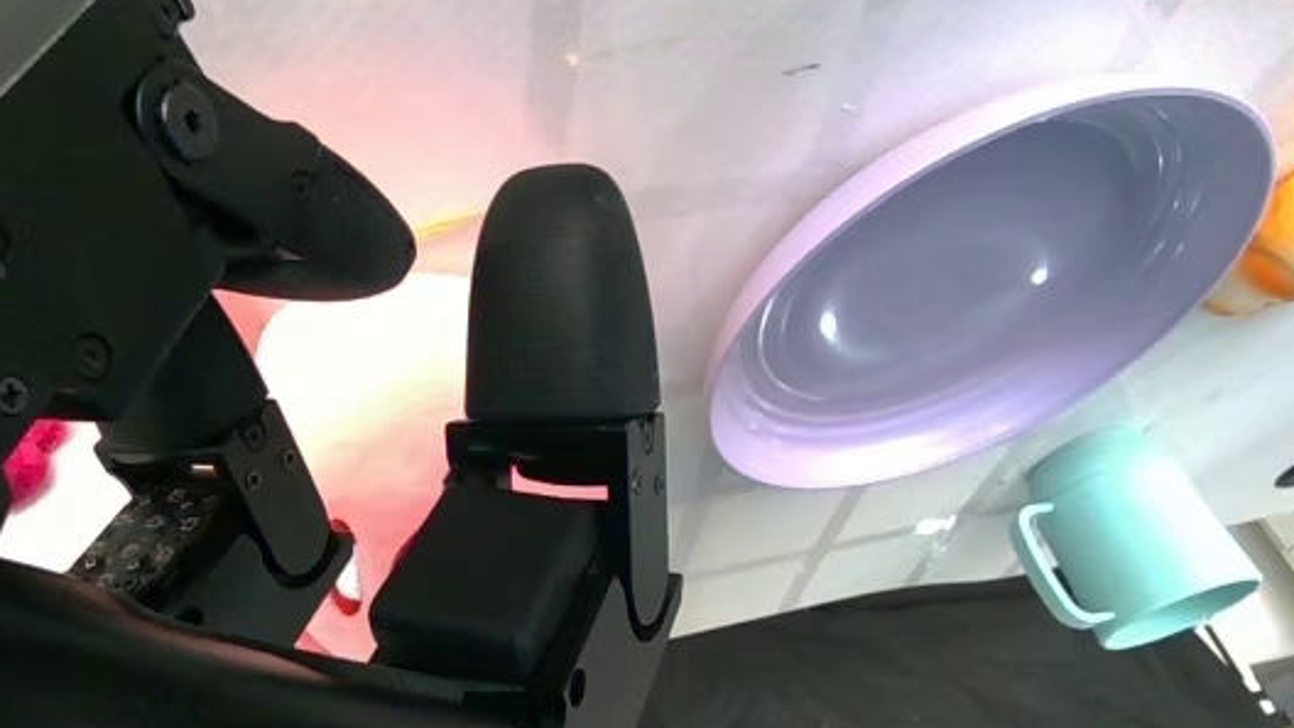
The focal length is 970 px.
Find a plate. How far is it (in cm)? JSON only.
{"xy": [988, 275], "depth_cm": 34.9}
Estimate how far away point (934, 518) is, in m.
0.538
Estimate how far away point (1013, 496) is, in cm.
53.9
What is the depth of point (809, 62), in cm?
25.3
